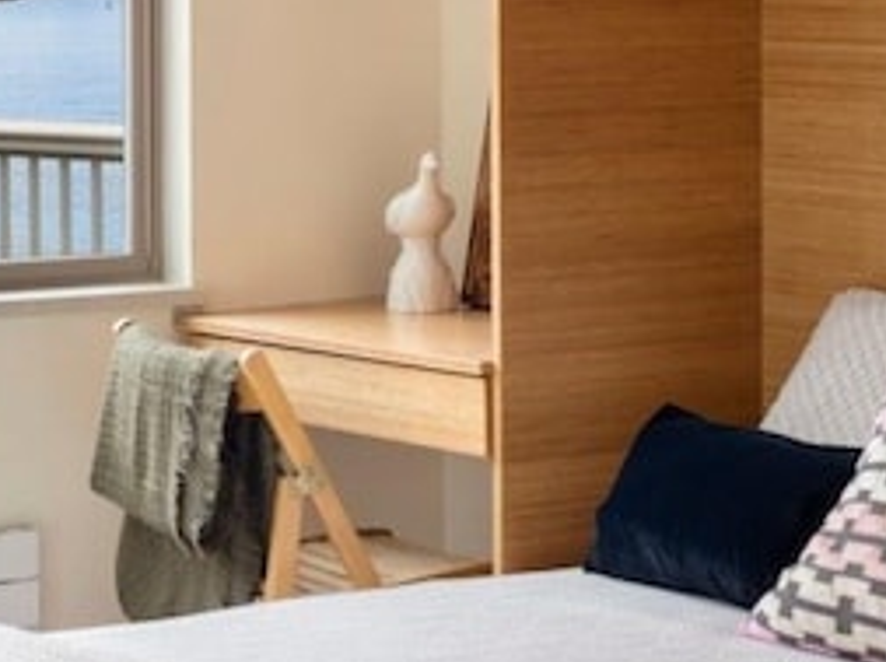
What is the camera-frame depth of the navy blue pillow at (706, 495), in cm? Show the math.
Edges: (613, 480), (817, 529)
Real size parallel to the image plane ≈ 28.5 cm
Size in the image = √((817 - 613)² + (529 - 480)²) = 210 px
Focal length ≈ 2900 px
Distance from the camera = focal length × real size / size in the image = 2900 × 28.5 / 210 = 393.6 cm
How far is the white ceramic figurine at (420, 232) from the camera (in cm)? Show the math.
Edges: (422, 153), (427, 314)
Real size parallel to the image plane ≈ 27.2 cm
Size in the image = √((427 - 422)² + (314 - 153)²) = 161 px
Distance from the camera = focal length × real size / size in the image = 2900 × 27.2 / 161 = 489.9 cm
